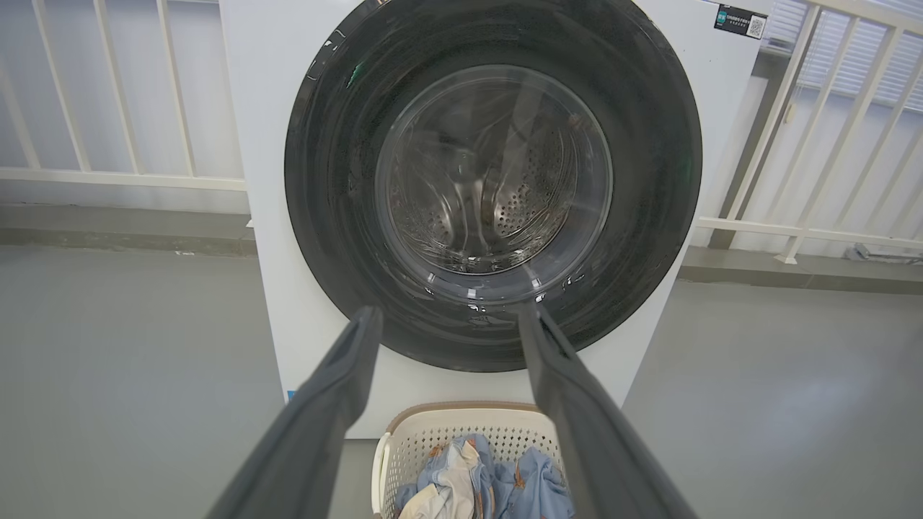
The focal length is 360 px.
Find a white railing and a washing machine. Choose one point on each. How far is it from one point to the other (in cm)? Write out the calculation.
White railing: at (812, 228), depth ≈ 129.5 cm
Washing machine: at (485, 135), depth ≈ 42.4 cm
Difference across the image ≈ 129.9 cm
Depth difference = 129.5 - 42.4 = 87.1 cm
Straight-line distance = √(difference across the image² + depth difference²) = √(129.9² + 87.1²) = 156.4 cm
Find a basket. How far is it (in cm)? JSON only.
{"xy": [517, 429], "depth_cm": 55.2}
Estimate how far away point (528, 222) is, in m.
0.49
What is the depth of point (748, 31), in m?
0.37
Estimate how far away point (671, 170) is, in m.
0.39
